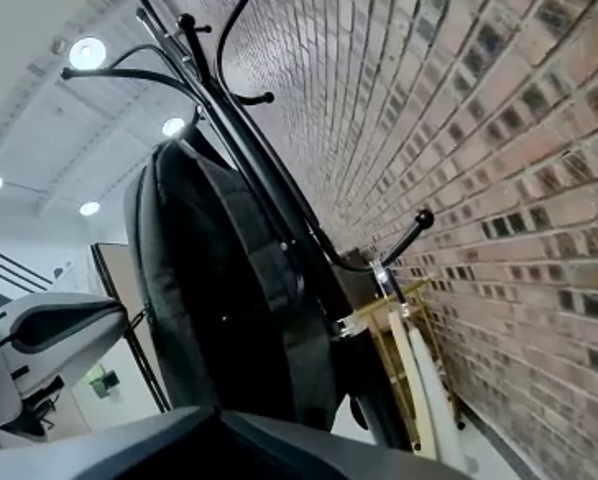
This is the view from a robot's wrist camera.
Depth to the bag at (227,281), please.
approximately 25 cm
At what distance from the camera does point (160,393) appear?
approximately 101 cm
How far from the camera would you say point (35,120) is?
approximately 234 cm
